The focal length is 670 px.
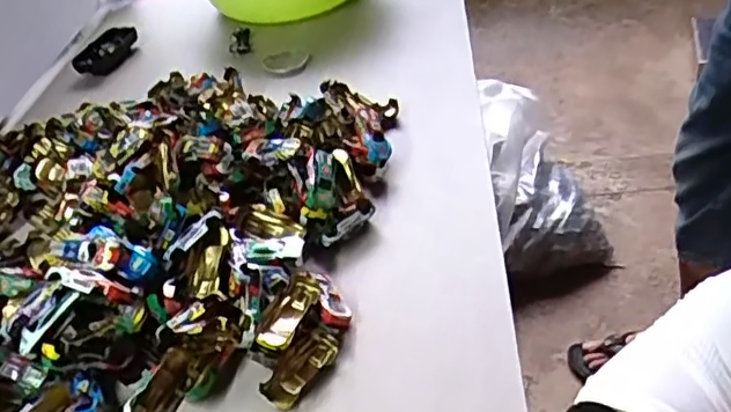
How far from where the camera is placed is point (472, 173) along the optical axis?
63.4 centimetres

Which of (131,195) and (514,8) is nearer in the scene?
(131,195)

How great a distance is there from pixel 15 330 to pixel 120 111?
0.29 m

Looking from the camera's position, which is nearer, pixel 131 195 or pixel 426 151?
pixel 131 195

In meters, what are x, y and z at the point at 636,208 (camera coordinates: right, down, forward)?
(0.672, 0.007, 1.639)

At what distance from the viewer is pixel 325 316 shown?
20.37 inches

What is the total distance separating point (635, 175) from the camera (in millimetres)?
1749

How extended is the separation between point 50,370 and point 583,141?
1.61 m

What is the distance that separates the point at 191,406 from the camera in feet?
1.63

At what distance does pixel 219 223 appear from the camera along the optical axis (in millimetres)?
550

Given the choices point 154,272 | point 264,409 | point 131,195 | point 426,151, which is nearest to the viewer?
point 264,409

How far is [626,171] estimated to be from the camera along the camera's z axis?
5.777ft

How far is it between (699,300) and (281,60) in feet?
2.09

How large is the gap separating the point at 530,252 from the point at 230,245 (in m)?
0.98

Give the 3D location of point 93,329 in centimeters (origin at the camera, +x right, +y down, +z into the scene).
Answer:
(-19.8, 9.0, 50.7)

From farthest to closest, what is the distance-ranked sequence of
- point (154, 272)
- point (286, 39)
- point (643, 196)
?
point (643, 196) → point (286, 39) → point (154, 272)

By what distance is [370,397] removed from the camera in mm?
481

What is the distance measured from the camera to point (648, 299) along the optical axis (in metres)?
1.40

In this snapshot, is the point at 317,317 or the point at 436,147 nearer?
the point at 317,317

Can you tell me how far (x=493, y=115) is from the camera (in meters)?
1.41

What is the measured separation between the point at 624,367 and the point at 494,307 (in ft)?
0.61

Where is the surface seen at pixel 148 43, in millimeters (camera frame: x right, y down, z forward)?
(-301, -226, 946)

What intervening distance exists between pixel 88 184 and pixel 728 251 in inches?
35.79
